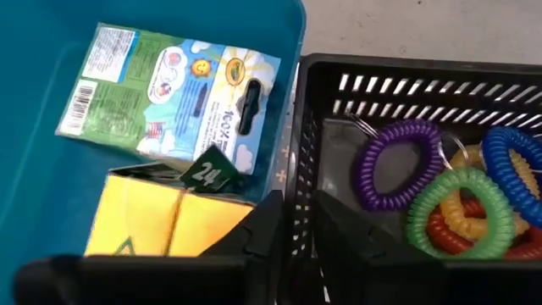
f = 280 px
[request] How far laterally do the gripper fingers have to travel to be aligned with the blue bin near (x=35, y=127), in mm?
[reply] Estimate: 166mm to the left.
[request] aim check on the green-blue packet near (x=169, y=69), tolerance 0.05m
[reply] No
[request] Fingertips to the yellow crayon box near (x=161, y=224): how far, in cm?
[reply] roughly 5.1cm
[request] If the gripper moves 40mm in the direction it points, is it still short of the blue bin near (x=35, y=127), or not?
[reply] Yes
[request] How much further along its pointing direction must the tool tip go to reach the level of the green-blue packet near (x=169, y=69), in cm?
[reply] The green-blue packet near (x=169, y=69) is 6.3cm ahead.
